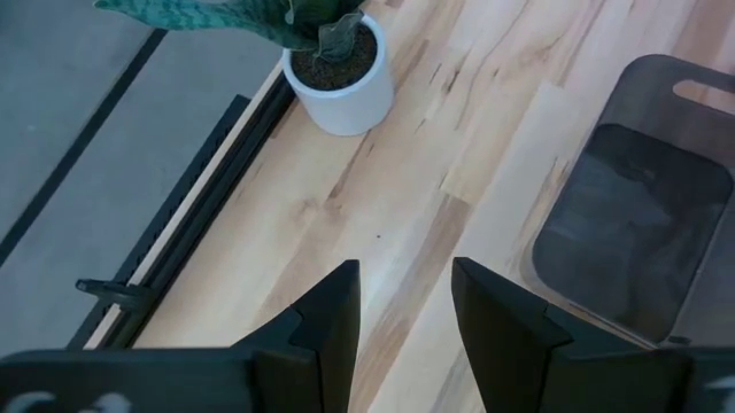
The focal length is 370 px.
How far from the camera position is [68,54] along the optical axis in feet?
6.009

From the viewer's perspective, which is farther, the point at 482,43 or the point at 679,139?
the point at 482,43

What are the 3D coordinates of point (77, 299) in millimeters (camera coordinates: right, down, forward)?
(-1124, 341, 1409)

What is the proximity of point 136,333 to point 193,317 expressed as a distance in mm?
61

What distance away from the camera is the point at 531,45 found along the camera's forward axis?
1.270 ft

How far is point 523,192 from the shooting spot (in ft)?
1.131

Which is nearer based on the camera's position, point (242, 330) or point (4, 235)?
point (242, 330)

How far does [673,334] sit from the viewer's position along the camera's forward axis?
0.291m

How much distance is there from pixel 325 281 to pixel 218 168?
0.344m

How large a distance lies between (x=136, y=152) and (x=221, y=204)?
4.876ft

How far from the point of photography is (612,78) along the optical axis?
0.362m

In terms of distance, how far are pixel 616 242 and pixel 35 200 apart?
6.882 feet

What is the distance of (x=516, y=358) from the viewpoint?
69 mm

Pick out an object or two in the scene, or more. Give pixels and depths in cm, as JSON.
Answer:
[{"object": "basket", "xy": [643, 218], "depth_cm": 32.0}]

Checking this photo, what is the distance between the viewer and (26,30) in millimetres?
1928

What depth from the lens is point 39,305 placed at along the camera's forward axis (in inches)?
56.31

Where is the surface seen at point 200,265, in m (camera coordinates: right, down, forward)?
(-0.171, 0.055, 0.372)

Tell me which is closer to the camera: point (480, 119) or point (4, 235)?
point (480, 119)
